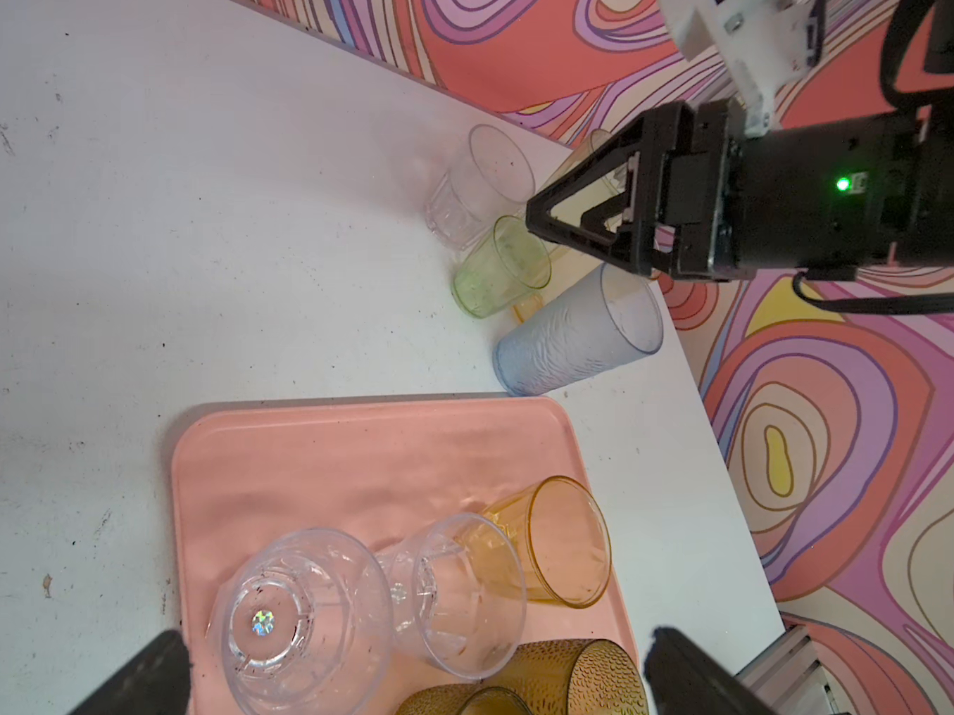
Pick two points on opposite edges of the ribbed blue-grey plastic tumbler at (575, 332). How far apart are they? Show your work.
True span ≈ 7.0 cm
Endpoints: (562, 294), (591, 375)
Span in the image = √((591 - 562)² + (375 - 294)²) = 86 px
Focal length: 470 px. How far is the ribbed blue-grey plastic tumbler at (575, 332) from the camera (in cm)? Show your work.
Distance from the camera = focal length · true span / span in the image = 470 · 7.0 / 86 = 38.3 cm
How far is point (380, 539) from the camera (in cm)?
34.8
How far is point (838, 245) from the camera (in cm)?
19.8
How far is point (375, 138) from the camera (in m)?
0.500
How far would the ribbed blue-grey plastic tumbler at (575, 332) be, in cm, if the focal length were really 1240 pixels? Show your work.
Distance from the camera = focal length · true span / span in the image = 1240 · 7.0 / 86 = 100.9 cm
